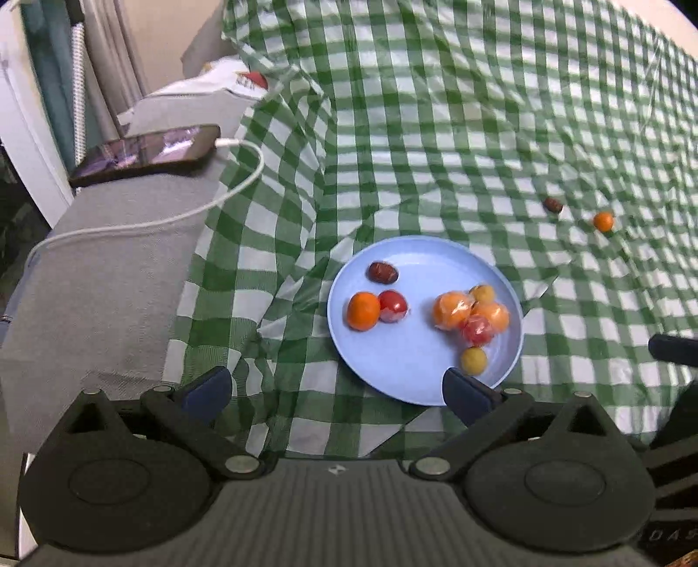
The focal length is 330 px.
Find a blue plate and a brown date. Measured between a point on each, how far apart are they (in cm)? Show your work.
Blue plate: pixel (418, 371), depth ≈ 28.7 cm
Brown date: pixel (383, 272), depth ≈ 33.9 cm
Gap in the image plane ≈ 9.7 cm
Depth gap = 33.9 - 28.7 = 5.2 cm
Total distance = √(gap in the image plane² + depth gap²) = √(9.7² + 5.2²) = 11.0 cm
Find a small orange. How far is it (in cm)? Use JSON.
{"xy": [603, 221], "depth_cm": 38.4}
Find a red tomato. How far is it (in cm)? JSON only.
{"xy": [392, 306], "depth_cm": 30.7}
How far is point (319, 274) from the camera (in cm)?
35.7
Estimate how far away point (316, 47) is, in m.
0.474
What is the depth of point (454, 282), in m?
0.346
